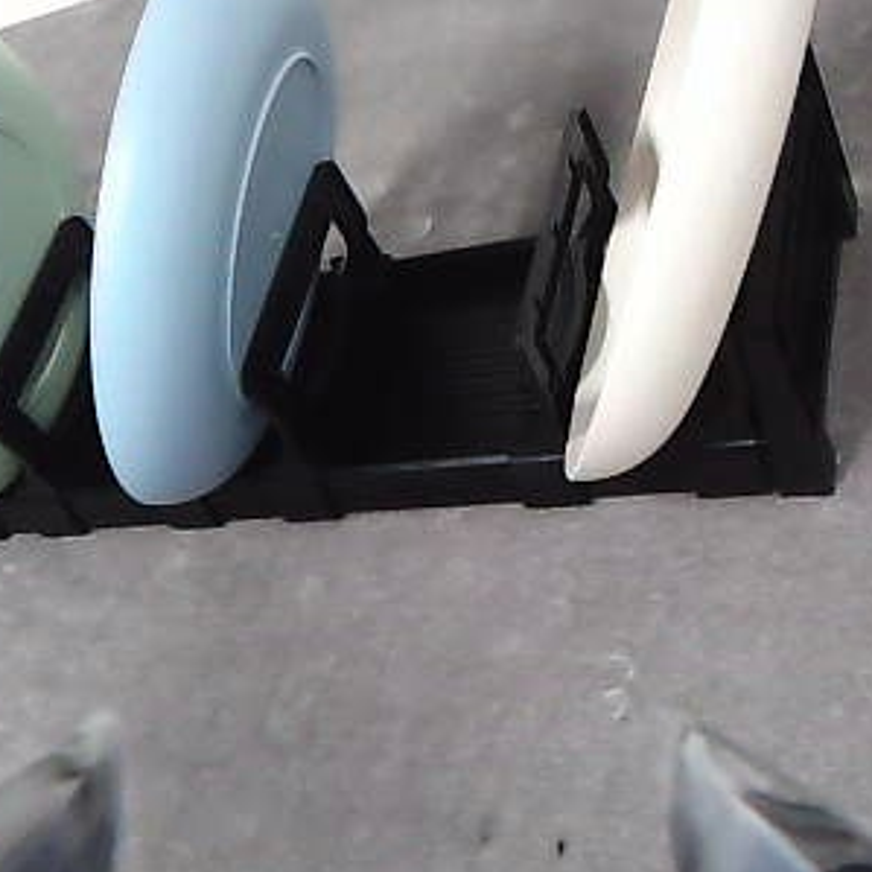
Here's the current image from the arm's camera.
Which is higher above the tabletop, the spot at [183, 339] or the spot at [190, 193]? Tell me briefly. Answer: It's the spot at [190, 193].
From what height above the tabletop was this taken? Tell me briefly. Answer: The camera is at 340 mm.
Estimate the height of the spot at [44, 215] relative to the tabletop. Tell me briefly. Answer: It's 86 mm up.
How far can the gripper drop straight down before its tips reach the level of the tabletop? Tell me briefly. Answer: I'd estimate 230 mm.
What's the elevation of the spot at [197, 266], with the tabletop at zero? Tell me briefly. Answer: Its height is 136 mm.
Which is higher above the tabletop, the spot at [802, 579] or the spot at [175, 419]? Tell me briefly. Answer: The spot at [175, 419] is higher.
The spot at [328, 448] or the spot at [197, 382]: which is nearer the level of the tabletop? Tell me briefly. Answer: It's the spot at [328, 448].
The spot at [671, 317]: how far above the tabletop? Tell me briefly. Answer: Its height is 119 mm.
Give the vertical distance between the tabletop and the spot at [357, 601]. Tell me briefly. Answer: Its height is 0 mm.
